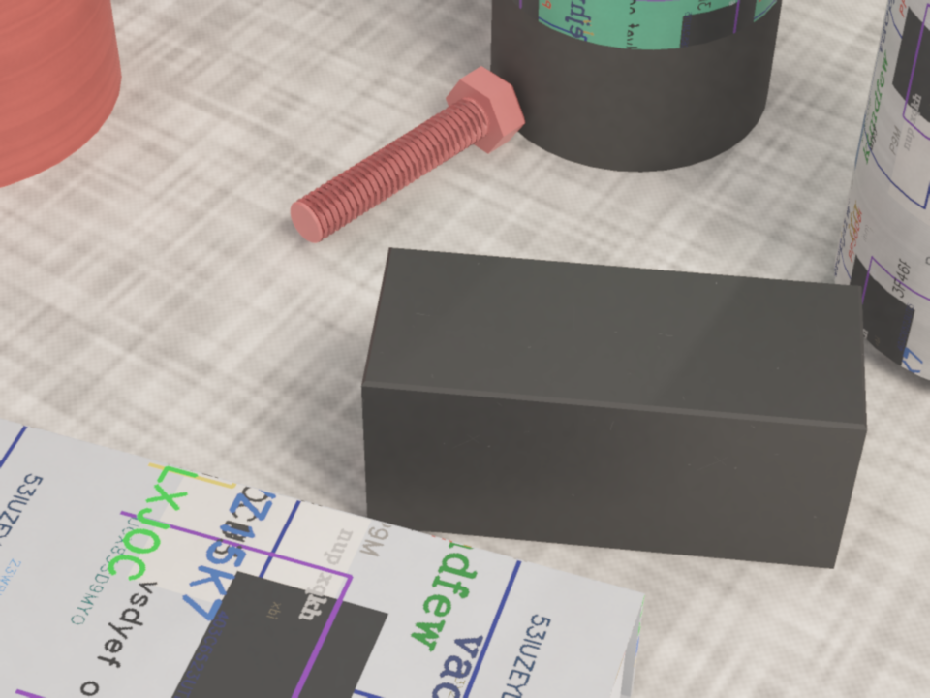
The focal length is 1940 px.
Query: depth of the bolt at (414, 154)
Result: approximately 19.3 in
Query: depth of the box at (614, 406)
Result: approximately 15.3 in
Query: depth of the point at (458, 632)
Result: approximately 14.3 in
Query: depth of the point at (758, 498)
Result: approximately 15.9 in
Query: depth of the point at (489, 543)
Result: approximately 16.6 in
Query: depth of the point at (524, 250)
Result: approximately 19.1 in
